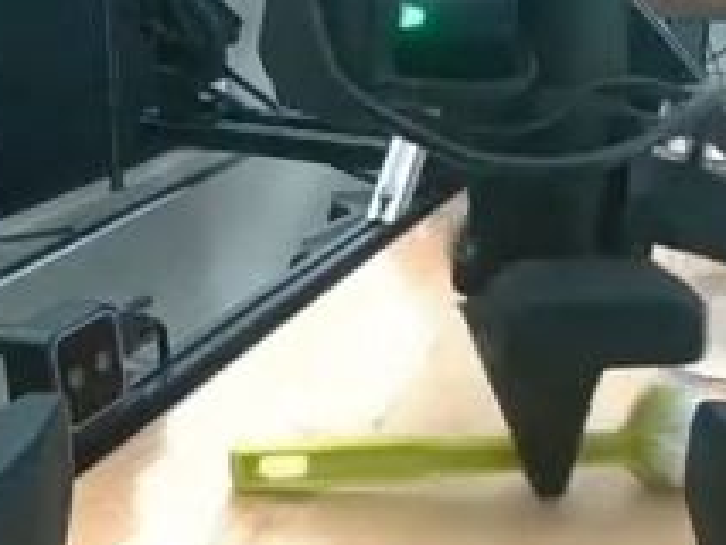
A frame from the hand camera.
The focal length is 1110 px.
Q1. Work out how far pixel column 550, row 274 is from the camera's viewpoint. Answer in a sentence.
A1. The depth of pixel column 550, row 274 is 37.1 cm.

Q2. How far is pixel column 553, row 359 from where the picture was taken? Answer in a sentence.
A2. The scene depth at pixel column 553, row 359 is 37.4 cm.

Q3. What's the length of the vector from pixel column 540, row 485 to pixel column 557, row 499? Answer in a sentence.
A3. A straight line from pixel column 540, row 485 to pixel column 557, row 499 would be 1.8 cm long.

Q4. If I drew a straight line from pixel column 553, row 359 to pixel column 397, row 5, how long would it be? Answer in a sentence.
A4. The estimated distance from pixel column 397, row 5 to pixel column 553, row 359 is 12.8 cm.

